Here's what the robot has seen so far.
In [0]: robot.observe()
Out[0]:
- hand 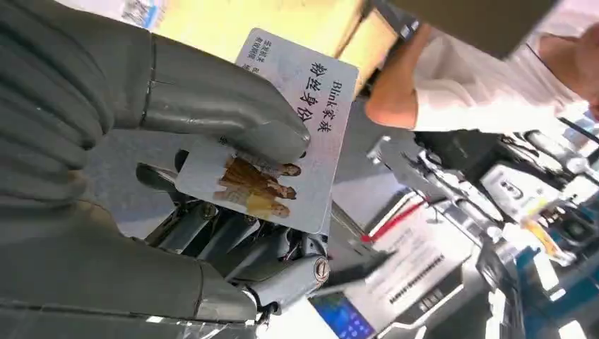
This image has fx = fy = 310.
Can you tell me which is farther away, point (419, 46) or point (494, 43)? point (419, 46)
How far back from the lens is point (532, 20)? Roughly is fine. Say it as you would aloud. twenty-seven centimetres
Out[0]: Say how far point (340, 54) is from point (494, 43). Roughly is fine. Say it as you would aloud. thirty centimetres
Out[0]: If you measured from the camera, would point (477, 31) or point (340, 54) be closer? point (477, 31)
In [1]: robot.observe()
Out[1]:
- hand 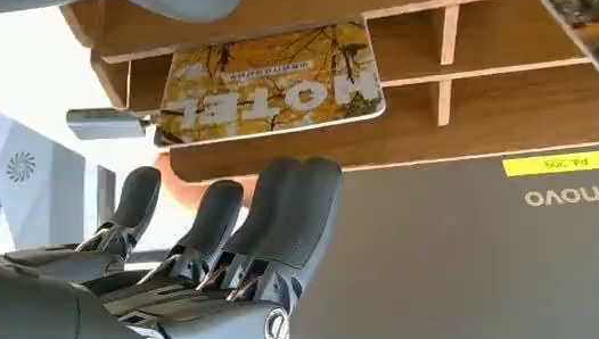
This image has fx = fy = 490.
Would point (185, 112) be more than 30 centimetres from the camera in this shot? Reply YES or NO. NO
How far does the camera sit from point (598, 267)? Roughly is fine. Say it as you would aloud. twenty-nine centimetres
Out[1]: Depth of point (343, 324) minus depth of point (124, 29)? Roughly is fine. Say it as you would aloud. sixteen centimetres
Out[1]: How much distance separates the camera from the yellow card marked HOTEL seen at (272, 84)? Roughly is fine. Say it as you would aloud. twelve centimetres
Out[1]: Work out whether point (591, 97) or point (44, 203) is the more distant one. point (44, 203)
